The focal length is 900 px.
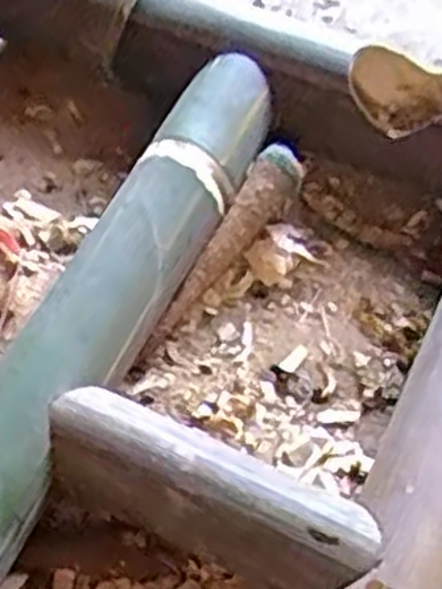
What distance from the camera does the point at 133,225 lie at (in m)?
0.513

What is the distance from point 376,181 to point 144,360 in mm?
200

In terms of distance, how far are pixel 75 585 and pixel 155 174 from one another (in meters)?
0.241

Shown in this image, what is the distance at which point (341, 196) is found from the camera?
0.625 metres

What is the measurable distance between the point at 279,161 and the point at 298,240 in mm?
53

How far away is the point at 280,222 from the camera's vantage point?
0.591 meters

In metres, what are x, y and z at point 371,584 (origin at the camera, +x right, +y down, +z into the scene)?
(0.067, 0.130, 0.400)

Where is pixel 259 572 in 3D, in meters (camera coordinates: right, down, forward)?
(0.018, 0.131, 0.417)

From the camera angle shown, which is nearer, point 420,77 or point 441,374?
point 441,374

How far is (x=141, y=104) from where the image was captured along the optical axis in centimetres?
64.4

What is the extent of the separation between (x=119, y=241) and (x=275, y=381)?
0.124 meters

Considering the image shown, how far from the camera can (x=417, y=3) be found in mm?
752

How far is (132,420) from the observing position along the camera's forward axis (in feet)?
1.477

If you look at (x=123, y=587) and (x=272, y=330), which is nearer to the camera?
(x=123, y=587)

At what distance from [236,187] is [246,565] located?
0.242 meters

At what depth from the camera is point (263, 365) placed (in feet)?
1.765

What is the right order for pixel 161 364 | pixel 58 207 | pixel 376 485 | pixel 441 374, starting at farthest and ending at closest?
pixel 58 207
pixel 161 364
pixel 441 374
pixel 376 485

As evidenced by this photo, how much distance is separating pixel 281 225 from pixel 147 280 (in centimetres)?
13.0

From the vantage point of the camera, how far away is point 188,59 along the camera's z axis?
608mm

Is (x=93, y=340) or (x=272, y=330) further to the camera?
(x=272, y=330)

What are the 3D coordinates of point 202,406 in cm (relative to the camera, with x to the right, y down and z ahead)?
(-1.1, 6.6, 52.2)

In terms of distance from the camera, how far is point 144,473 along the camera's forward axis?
43.2cm

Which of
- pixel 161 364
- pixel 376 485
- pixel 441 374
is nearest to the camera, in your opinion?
pixel 376 485
